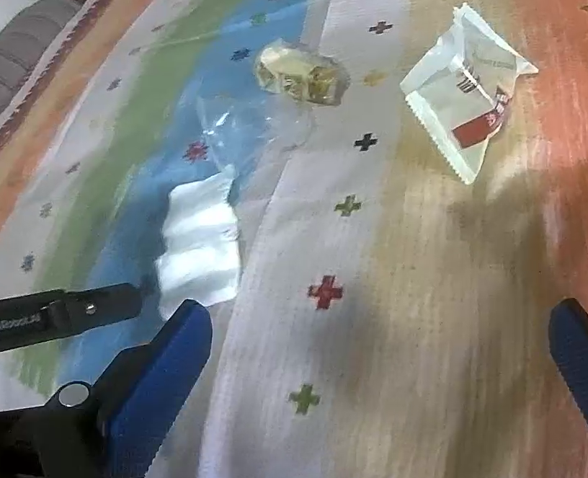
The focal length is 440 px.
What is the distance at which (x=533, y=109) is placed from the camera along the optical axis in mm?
246

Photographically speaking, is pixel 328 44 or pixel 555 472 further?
pixel 328 44

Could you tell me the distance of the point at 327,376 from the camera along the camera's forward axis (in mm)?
219

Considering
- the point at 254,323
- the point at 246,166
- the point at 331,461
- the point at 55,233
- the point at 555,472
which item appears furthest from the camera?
the point at 55,233

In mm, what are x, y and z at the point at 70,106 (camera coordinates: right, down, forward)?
(-318, -169, 542)

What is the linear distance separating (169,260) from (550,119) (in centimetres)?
26.6

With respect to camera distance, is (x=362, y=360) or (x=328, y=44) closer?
(x=362, y=360)

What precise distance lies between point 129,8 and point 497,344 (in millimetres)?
761

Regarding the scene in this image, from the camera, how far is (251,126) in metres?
0.349

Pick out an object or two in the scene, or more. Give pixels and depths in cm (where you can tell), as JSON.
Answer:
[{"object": "crumpled yellow wrapper", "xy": [301, 72], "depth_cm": 31.8}, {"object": "grey roll", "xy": [9, 54], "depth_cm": 76.4}, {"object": "clear plastic cup", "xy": [247, 126]}, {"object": "folded white napkin", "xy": [200, 241], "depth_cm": 29.0}]

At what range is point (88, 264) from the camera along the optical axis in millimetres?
349

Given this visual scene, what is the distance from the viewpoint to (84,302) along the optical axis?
0.641 ft

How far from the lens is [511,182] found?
0.761 feet

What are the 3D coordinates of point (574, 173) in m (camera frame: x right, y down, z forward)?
(0.160, -0.035, 0.216)

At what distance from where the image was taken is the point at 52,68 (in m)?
0.700

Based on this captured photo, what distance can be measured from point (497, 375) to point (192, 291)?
0.605 ft

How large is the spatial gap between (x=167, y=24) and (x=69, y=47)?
1.074 ft

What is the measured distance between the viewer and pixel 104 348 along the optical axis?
29.9cm
